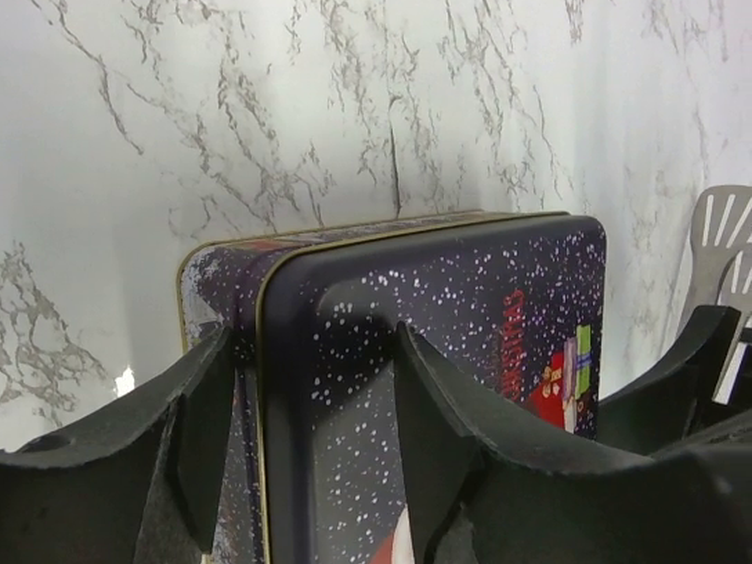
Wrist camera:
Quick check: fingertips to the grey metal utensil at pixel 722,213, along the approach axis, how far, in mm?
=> Approximately 228 millimeters
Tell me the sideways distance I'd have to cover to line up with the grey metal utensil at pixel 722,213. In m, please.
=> Right: 0.325 meters
